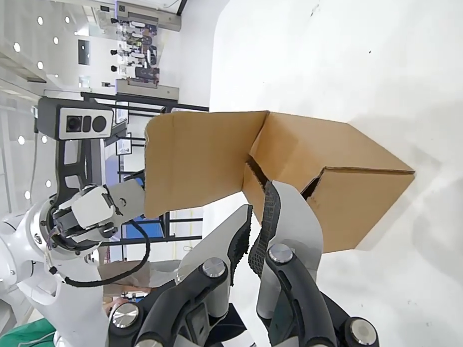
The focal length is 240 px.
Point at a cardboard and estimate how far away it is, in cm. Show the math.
Position in the image: (198, 158)
Opposite edges: (145, 149), (396, 199)
Size in the image = √((396 - 145)² + (199 - 149)²) = 256 px
True size ≈ 18.3 cm
Distance = focal length · true size / size in the image = 240 · 18.3 / 256 = 17.2 cm
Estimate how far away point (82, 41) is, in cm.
436.0
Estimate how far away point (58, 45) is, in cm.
427.4
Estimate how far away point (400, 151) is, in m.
0.171
